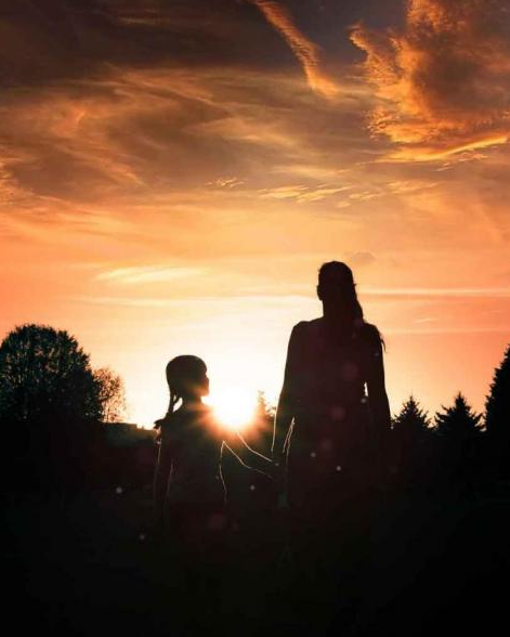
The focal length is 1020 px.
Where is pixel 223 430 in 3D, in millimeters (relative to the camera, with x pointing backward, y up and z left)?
(-5847, -646, 181)

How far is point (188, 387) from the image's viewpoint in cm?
577

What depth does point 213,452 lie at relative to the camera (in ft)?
19.0

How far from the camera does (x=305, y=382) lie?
185 inches

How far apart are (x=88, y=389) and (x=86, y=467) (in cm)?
2931

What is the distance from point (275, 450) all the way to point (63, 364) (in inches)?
2949

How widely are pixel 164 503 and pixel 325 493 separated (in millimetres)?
1450

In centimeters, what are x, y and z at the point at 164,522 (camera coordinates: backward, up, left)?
(-574, -115, 51)

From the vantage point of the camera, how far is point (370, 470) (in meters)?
4.67

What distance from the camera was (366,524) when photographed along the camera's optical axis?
4.71 m

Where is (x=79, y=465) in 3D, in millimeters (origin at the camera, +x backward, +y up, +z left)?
(-49019, -7091, 8477)

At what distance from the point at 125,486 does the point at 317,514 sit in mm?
50046

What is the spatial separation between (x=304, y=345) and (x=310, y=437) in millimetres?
425

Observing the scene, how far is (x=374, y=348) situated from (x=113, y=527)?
58.1ft

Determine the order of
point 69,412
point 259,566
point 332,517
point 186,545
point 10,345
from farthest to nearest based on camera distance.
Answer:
point 10,345
point 69,412
point 259,566
point 186,545
point 332,517

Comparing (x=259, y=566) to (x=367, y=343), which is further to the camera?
(x=259, y=566)

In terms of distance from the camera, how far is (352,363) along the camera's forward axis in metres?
4.71

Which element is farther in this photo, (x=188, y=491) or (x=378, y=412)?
(x=188, y=491)

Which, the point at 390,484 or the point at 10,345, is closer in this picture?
the point at 390,484

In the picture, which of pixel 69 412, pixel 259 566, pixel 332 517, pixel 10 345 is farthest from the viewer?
pixel 10 345

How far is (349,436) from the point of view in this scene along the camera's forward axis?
4639 mm

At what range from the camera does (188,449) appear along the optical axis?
577cm

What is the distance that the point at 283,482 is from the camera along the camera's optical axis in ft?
15.3
